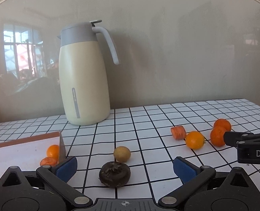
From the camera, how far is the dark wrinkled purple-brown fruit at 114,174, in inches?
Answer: 7.2
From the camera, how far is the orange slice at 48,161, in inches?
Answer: 7.7
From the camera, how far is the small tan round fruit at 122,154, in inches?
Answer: 9.1
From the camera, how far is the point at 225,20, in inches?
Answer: 18.1
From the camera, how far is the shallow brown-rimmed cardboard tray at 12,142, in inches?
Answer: 8.9
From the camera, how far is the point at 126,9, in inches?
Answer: 17.0
